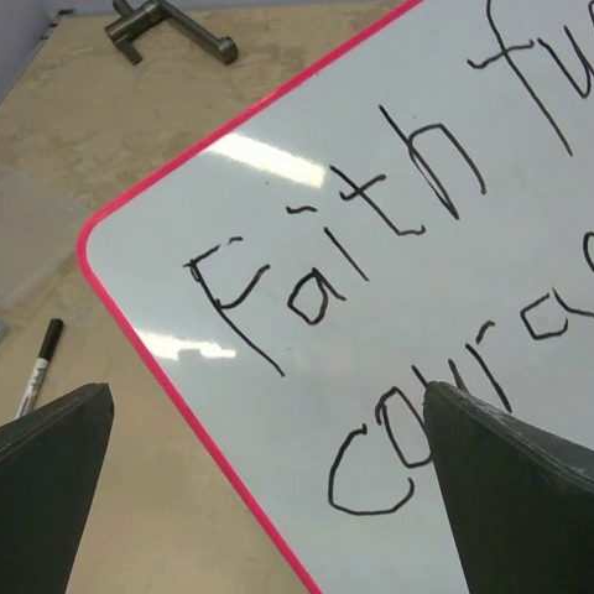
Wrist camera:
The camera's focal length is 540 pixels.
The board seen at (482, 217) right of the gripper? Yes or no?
yes
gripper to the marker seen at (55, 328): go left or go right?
Left!
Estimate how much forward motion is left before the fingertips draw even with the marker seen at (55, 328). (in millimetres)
Close to 255 millimetres.
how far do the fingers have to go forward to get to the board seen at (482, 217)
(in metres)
I'd say 0.162 metres.
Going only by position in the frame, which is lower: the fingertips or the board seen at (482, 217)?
In the frame, the fingertips appear lower than the board seen at (482, 217).
